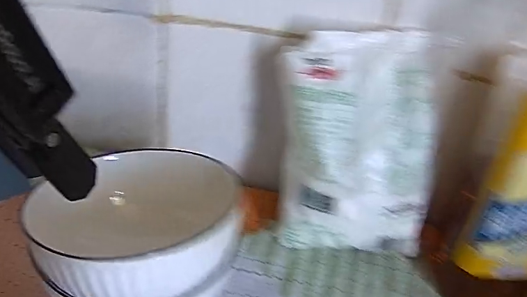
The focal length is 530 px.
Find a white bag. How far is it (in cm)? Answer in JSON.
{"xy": [359, 94], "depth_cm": 31.6}
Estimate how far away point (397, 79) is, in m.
0.319
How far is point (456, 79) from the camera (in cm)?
33.3
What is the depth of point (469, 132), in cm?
34.4
